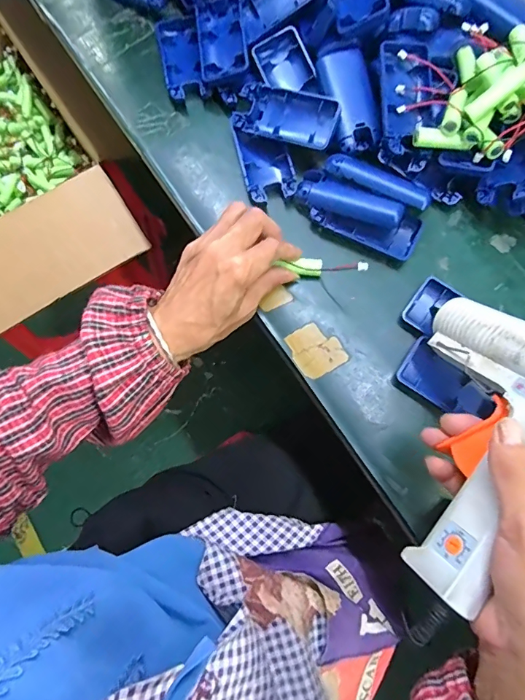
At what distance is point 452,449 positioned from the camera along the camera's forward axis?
280mm

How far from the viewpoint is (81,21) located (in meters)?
0.432

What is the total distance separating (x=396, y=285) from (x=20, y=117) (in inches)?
24.78

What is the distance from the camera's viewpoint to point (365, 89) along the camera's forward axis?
15.31 inches

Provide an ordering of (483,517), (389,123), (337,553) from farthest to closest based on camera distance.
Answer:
(337,553) → (389,123) → (483,517)

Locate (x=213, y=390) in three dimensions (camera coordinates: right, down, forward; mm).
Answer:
(-123, 101, 1079)

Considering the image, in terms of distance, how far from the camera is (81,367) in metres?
0.314

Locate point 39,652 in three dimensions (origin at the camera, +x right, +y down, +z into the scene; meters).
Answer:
(-0.106, 0.144, 0.207)

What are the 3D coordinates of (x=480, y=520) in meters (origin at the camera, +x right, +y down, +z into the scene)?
(0.119, 0.093, 0.237)

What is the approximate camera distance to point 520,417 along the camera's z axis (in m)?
0.248

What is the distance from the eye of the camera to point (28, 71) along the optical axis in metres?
0.647

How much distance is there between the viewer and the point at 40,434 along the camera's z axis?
320mm

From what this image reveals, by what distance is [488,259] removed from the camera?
0.377 meters

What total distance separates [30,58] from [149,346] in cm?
57.4

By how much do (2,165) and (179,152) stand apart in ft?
1.383

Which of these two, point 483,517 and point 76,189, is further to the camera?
point 76,189

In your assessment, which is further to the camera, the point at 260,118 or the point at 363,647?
the point at 363,647

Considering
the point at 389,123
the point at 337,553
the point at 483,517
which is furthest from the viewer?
the point at 337,553

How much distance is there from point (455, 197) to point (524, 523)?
27.5 centimetres

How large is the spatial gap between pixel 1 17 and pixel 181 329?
2.013 ft

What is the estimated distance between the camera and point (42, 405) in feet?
1.031

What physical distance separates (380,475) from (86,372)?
0.236 meters

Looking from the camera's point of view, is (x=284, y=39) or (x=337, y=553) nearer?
(x=284, y=39)
